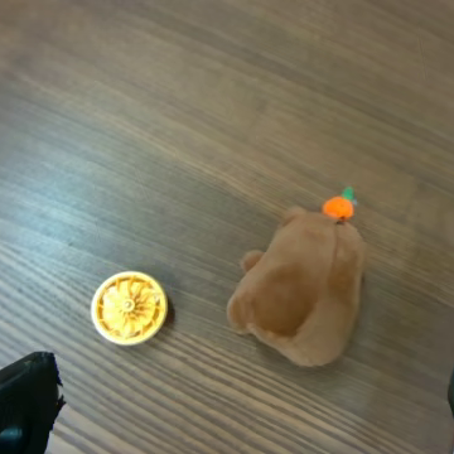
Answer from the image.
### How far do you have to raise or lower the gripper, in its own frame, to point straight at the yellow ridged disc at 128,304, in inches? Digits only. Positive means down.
4.0

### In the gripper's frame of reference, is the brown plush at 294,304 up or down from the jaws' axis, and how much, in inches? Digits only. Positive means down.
3.2

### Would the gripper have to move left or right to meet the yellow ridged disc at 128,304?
left

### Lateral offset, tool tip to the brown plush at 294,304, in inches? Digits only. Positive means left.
-0.9

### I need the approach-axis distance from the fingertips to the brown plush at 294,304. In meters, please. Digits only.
0.135

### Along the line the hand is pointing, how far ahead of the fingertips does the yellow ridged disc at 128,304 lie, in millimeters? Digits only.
161

